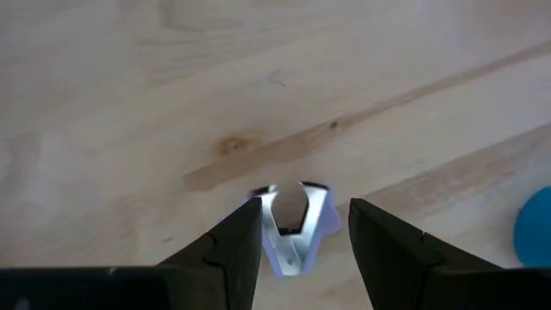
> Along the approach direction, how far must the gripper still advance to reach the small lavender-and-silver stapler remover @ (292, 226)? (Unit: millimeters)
38mm.
